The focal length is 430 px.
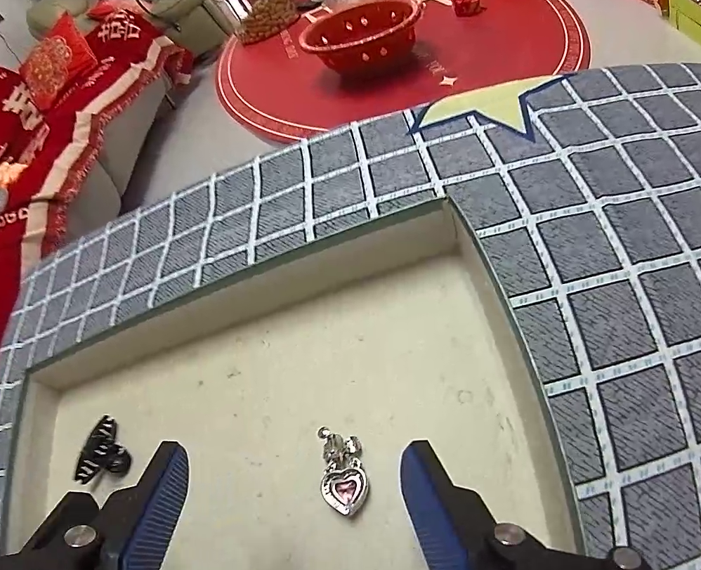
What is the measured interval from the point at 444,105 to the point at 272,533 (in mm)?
280

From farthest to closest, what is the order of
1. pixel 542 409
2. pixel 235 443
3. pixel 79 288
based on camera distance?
pixel 79 288 → pixel 235 443 → pixel 542 409

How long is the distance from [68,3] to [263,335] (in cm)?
272.6

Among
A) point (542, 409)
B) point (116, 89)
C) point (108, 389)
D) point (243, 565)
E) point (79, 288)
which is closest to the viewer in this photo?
point (542, 409)

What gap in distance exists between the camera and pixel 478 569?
65mm

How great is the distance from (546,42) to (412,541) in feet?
2.064

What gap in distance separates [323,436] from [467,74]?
0.497 meters

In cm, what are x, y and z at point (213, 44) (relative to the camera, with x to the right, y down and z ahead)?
(-67.9, -132.1, 199.1)

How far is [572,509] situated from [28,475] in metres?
0.294

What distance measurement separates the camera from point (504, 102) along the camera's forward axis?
0.867 feet

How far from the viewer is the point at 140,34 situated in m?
1.542

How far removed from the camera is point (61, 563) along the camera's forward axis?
5.4 cm

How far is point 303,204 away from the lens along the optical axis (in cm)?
26.9

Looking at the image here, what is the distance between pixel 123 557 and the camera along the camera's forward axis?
0.199 ft

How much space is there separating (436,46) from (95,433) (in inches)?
25.05

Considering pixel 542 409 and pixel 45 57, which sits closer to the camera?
pixel 542 409

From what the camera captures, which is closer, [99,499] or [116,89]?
[99,499]

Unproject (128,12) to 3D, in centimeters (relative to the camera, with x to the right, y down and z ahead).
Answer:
(-96.4, -133.2, 154.0)

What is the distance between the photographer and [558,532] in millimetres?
118

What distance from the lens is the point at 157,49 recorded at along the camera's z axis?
162.6 centimetres

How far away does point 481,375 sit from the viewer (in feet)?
0.555

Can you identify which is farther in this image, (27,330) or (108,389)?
(27,330)

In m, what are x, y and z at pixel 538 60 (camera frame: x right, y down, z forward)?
(0.254, -0.300, 0.479)
